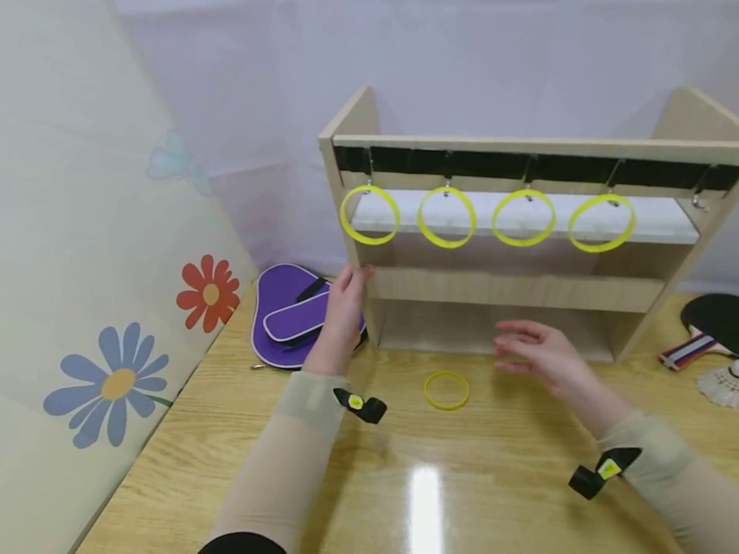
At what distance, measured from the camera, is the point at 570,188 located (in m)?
0.36

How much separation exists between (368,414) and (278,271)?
0.45 metres

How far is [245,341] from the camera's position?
691 millimetres

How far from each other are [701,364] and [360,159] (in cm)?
61.2

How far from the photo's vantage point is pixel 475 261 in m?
0.70

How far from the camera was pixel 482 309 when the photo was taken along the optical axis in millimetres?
642

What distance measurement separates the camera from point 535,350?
42.5cm

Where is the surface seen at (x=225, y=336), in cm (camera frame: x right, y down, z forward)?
(-25.0, 11.6, 70.5)

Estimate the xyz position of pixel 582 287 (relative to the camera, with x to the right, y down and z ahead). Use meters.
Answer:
(0.276, 0.016, 0.456)

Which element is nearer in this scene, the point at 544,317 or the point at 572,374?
the point at 572,374

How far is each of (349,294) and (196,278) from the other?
310 millimetres

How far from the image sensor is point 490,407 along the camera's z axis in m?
0.53

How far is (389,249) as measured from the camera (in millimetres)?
733

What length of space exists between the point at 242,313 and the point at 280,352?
147mm

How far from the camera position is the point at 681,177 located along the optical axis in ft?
1.05

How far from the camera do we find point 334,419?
418 mm

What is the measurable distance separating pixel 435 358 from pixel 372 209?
0.30m

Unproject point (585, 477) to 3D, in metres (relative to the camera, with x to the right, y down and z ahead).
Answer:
(0.223, 0.229, 0.361)

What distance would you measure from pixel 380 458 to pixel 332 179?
395mm
